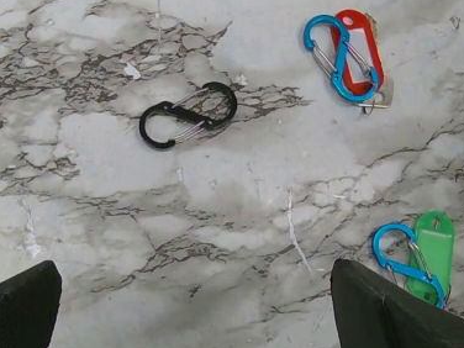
With left and right reversed by mistake, which of the black clip at x=188, y=115 or the blue clip at x=420, y=258 would be picked as 'the one on the right'?
(a) the black clip
(b) the blue clip
-> a
Name the side of the black clip at x=188, y=115 where the blue clip at x=420, y=258 isn't, left or right.
(a) right
(b) left
-> b
If each object's y is its pixel distance from the top edge of the image, which is nearer zero, the black clip at x=188, y=115 or the blue clip at x=420, y=258?
(a) the blue clip
(b) the black clip
-> b
